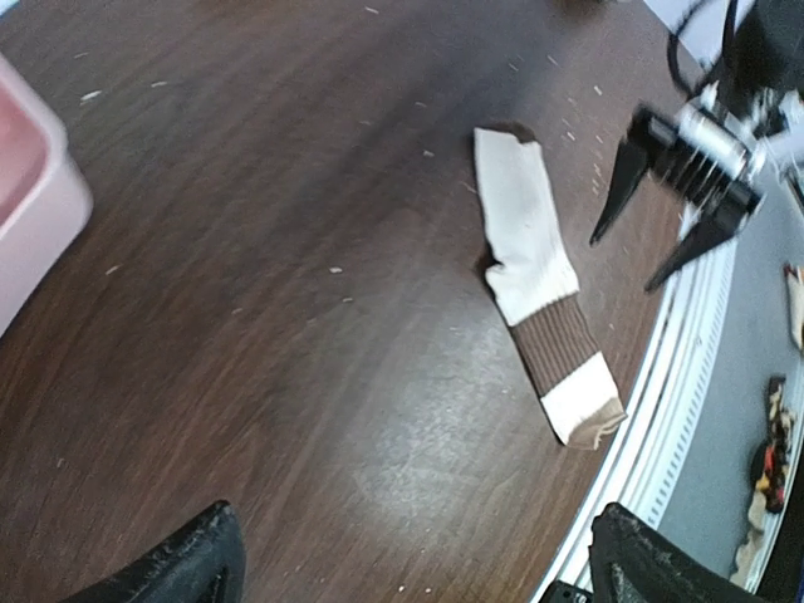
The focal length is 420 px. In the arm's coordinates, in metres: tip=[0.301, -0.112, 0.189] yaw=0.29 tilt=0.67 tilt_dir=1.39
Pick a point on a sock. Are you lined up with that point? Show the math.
Sock: at (532, 282)
Where the gripper would land if lowered vertically: (321, 438)
Gap right in the picture ~ 0.167 m
Gap up in the picture ~ 0.118 m
Picture right, in the arm's axes = (cos(yaw), sin(yaw)) = (cos(0.29), sin(0.29)) = (0.958, 0.286)
Picture up, in the arm's axes = (-sin(yaw), cos(yaw)) = (-0.286, 0.958)
Move = gap right * picture right + gap up * picture up = 0.167 * (0.958, 0.286) + 0.118 * (-0.286, 0.958) = (0.126, 0.161) m
Target = tip + move = (0.301, -0.112) + (0.126, 0.161) = (0.427, 0.049) m
Length of the move = sqrt(0.126**2 + 0.161**2) = 0.204 m
Lined up (within 0.02 m)? 0.204 >= 0.02, so no
